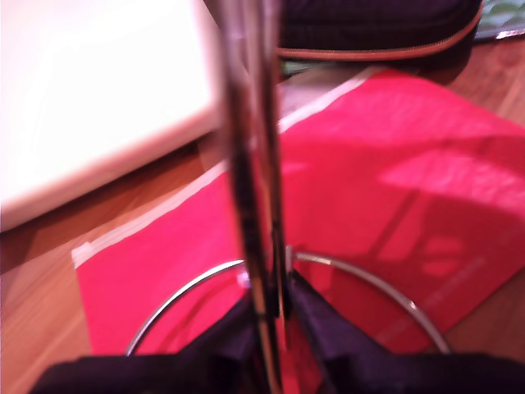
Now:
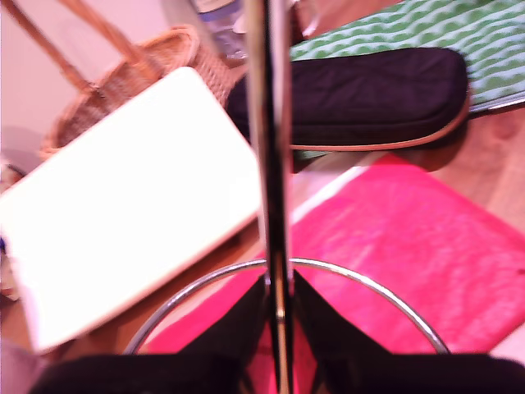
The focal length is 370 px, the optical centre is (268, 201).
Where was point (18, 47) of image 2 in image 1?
out of view
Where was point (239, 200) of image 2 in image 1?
[205, 87]
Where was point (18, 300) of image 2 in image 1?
out of view
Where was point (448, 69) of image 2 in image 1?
out of view
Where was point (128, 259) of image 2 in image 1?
[54, 138]
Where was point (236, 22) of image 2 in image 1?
out of view
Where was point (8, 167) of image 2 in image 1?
out of view
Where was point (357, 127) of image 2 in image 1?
[353, 29]
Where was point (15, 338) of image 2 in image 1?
out of view
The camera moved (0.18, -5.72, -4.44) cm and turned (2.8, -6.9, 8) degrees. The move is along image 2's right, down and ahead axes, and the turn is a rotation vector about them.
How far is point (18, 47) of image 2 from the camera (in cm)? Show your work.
Same point in image 1: out of view, so can't triangulate
Depth ≈ 46.4 cm
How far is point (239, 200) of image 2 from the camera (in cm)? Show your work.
Same point in image 1: (205, 87)
Lens distortion: small
Corrected for the turn = (205, 87) rotated by (-2.8, 6.9, -8) degrees = (237, 115)
Parallax in y = 115 - 200 = -85 px
Pixels from centre = 115 - 201 = -86 px
Depth = (focal length · move down - pixels from centre · move ahead) / parallax = (370 · (-5.72) - (-86) · (-4.44)) / (-85) = (-2116.4 - 381.84) / (-85) = -2498.24 / (-85) = 29.4 cm
